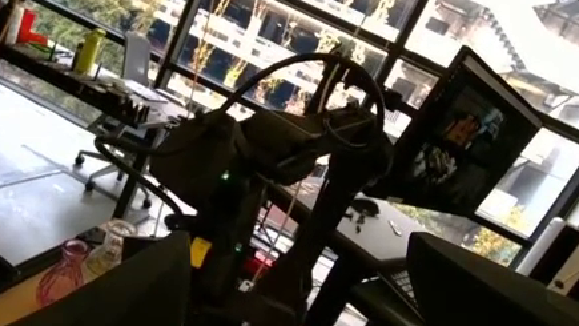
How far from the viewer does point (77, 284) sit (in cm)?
59.5

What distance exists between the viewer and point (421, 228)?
4.785 feet

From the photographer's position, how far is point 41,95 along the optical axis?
3341 millimetres

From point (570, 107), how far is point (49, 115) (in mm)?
3913

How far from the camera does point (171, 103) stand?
7.738ft

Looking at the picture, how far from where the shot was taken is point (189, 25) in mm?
3287

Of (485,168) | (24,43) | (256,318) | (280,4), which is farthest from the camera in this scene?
(280,4)

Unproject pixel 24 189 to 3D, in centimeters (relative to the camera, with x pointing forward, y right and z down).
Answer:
(224.6, -145.1, 14.5)

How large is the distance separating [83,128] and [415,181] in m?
3.01

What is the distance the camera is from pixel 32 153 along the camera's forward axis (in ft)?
8.65

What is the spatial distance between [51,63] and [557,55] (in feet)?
10.54

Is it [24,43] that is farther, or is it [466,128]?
[24,43]

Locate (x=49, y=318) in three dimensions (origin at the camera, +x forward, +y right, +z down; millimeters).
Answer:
(59, -35, 23)

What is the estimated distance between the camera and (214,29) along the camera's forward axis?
3287 mm

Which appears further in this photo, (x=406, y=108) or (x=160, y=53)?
(x=160, y=53)

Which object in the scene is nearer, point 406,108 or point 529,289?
point 529,289

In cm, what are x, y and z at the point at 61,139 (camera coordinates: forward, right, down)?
(302.3, -166.0, -17.6)

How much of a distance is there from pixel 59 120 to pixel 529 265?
11.070ft

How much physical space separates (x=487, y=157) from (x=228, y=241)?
3.433 feet

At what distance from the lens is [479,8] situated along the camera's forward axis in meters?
3.12

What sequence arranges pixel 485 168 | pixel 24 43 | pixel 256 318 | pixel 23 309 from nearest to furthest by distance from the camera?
1. pixel 256 318
2. pixel 23 309
3. pixel 485 168
4. pixel 24 43

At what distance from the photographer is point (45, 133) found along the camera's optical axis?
2992mm

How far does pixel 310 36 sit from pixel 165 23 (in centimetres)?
112.5
